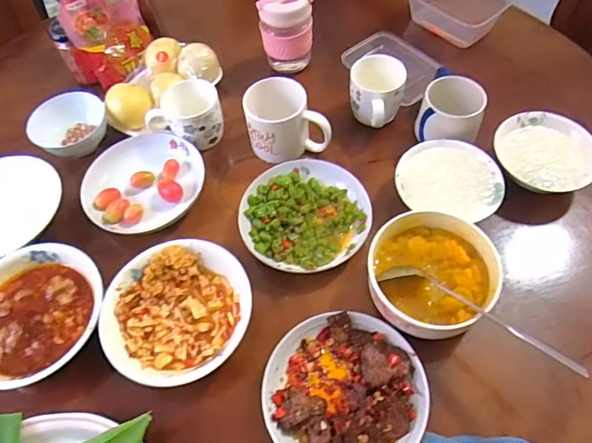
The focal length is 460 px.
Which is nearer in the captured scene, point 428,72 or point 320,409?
point 320,409

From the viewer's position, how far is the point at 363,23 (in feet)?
3.07

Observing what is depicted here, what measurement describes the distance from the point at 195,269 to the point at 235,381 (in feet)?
0.49

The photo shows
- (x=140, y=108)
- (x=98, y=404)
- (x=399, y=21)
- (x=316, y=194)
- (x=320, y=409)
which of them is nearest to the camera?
(x=320, y=409)

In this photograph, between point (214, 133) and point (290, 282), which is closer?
point (290, 282)

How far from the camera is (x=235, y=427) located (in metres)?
0.52

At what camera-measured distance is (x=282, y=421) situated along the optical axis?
1.632 feet

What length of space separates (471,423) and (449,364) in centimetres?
6.9

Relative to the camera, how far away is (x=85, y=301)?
591 millimetres

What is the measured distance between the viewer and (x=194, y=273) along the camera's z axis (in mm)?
599

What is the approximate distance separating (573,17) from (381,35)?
717 mm

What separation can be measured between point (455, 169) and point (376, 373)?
1.021 ft

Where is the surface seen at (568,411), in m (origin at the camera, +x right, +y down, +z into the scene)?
(0.305, 0.213, 0.516)

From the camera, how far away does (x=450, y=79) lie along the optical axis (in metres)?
0.70

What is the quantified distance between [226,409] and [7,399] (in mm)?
268

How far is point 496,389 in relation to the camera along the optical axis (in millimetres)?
541

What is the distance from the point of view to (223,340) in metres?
0.55

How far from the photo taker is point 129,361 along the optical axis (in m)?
0.53

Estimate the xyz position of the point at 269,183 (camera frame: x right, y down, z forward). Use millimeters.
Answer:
(-38, -55, 667)

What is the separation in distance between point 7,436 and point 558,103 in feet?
3.04

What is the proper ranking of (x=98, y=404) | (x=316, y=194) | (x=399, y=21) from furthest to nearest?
(x=399, y=21), (x=316, y=194), (x=98, y=404)

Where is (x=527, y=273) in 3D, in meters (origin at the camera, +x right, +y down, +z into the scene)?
(0.309, 0.070, 0.613)

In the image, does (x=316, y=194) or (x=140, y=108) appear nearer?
(x=316, y=194)
